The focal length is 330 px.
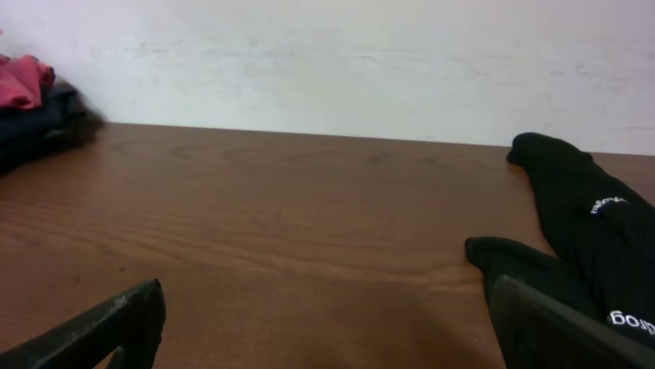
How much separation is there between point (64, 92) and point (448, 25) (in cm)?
65.4

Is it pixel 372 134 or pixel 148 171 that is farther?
pixel 372 134

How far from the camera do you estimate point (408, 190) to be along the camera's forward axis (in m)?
0.461

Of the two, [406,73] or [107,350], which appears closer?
[107,350]

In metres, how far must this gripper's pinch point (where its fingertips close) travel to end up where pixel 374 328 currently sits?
0.204

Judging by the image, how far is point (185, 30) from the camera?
56.2 cm

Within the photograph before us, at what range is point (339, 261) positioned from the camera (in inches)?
13.42

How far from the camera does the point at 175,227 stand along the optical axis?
0.385 m

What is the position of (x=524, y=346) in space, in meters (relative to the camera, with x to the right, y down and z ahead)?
(0.047, 0.039, 0.078)

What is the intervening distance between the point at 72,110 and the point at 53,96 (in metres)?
0.035

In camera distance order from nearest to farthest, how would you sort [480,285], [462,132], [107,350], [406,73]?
[107,350]
[480,285]
[406,73]
[462,132]

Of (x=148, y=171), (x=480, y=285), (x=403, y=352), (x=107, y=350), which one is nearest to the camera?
(x=107, y=350)

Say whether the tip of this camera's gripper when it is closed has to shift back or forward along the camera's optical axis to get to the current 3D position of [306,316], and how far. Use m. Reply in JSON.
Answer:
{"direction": "forward", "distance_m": 0.189}

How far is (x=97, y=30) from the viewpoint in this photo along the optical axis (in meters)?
0.581

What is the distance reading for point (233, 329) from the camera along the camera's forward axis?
27.2 cm

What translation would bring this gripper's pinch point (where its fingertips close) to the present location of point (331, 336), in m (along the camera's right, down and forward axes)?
(0.006, 0.089, 0.173)

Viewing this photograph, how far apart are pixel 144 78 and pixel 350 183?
44.4 centimetres

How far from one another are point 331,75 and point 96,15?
41.9 cm

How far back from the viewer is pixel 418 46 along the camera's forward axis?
0.526 m

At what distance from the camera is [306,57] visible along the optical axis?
21.99 inches

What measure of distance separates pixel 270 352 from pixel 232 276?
0.091 metres

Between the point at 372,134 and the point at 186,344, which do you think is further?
the point at 372,134

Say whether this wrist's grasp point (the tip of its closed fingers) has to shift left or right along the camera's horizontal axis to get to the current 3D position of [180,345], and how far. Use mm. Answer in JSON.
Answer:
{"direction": "left", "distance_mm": 113}

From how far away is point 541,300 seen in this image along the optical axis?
75mm

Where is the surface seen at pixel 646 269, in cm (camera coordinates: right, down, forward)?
(29.1, 7.8, 29.8)

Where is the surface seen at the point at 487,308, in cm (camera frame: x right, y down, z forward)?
(14.5, 11.1, 29.4)

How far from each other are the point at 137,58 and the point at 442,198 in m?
0.575
